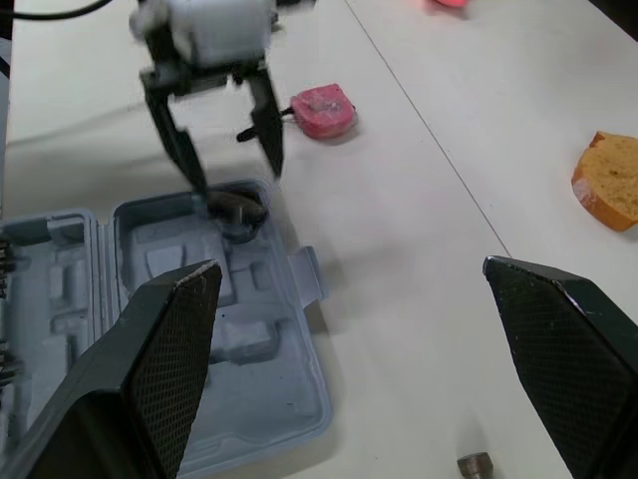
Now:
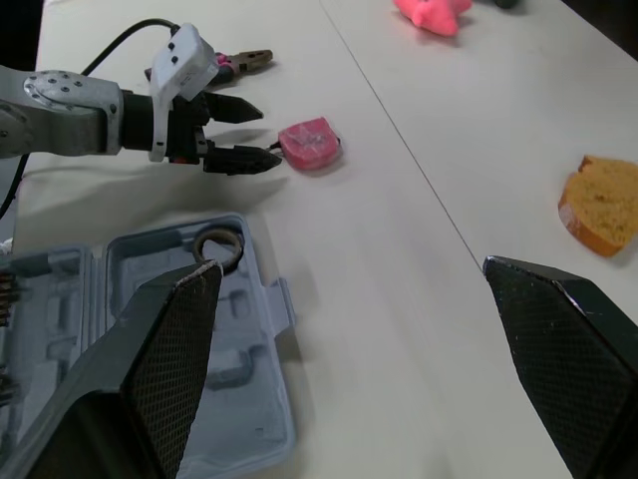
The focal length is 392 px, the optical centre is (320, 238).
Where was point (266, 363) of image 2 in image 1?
[294, 337]
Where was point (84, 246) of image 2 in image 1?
[87, 212]
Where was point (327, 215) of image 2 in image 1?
[345, 184]
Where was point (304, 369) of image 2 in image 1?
[332, 341]
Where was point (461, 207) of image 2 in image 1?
[478, 179]
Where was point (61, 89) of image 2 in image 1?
moved
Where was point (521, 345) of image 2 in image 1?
on the gripper
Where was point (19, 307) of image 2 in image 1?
[16, 278]
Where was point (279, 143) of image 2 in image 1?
[292, 108]
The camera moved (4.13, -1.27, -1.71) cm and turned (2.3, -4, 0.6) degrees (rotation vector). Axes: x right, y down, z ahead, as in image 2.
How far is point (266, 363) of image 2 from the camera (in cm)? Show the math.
In image 1: (294, 337)
Lens distortion: small
Corrected for the turn = (294, 337) rotated by (-2.3, 4, -0.6) degrees = (322, 354)
Shift in x = 322 - 266 = 56 px
Pixels from centre = 322 - 320 = 2 px
Depth = (focal length * move right - pixels from centre * move ahead) / shift = (392 * 4.13 - 2 * (-1.71)) / 56 = (1618.96 - (-3.42)) / 56 = 1622.38 / 56 = 29.0 cm
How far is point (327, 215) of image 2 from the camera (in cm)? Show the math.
In image 1: (345, 184)
Lens distortion: small
Corrected for the turn = (345, 184) rotated by (-2.3, 4, -0.6) degrees = (372, 199)
Shift in x = 372 - 327 = 45 px
Pixels from centre = 372 - 320 = 52 px
Depth = (focal length * move right - pixels from centre * move ahead) / shift = (392 * 4.13 - 52 * (-1.71)) / 45 = (1618.96 - (-88.92)) / 45 = 1707.88 / 45 = 38.0 cm
